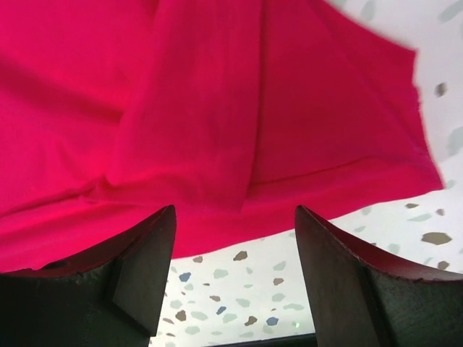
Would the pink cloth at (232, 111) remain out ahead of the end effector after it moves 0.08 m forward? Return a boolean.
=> false
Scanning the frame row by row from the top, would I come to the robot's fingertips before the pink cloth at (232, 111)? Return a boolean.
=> false
